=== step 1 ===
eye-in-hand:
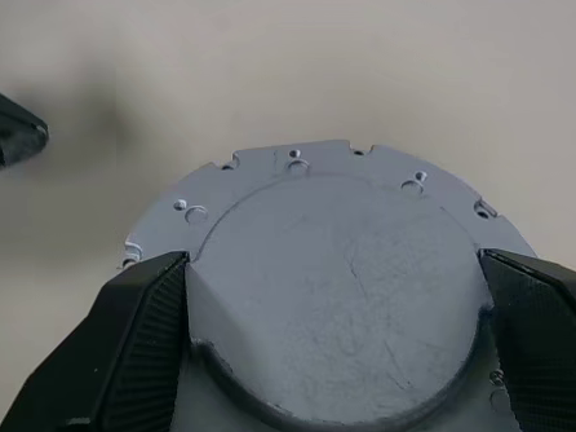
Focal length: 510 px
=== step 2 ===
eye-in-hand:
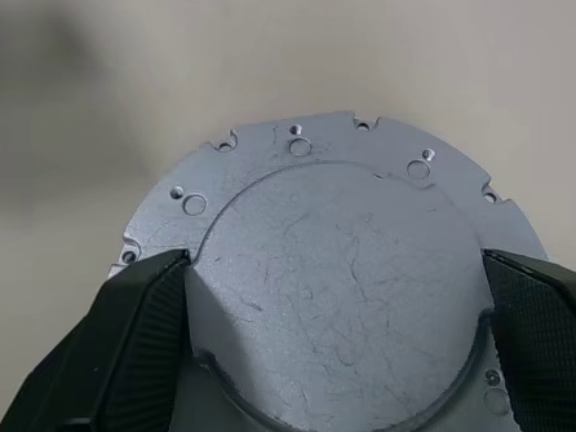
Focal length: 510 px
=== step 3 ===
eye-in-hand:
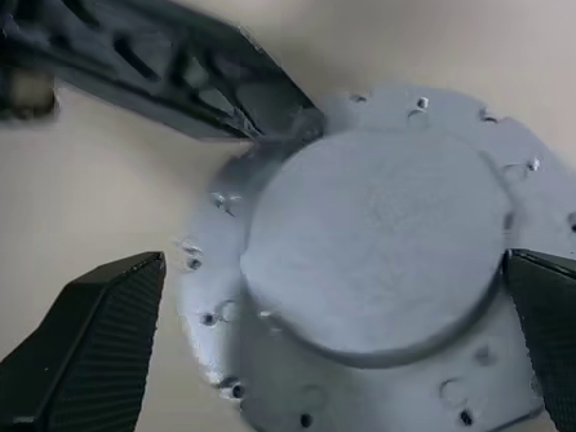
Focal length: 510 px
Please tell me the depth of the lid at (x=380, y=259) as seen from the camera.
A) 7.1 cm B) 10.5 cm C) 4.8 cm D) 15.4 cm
B
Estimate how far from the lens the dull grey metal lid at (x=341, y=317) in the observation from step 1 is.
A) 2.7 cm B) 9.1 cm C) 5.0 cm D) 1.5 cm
B
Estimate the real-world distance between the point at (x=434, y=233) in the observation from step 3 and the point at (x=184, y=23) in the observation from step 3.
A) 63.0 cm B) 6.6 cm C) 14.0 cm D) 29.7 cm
B
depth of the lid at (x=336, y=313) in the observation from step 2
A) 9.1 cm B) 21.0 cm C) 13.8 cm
A
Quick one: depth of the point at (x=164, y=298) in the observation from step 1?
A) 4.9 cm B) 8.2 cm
B
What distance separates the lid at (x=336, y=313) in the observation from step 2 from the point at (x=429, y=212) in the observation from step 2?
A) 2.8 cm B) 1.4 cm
A
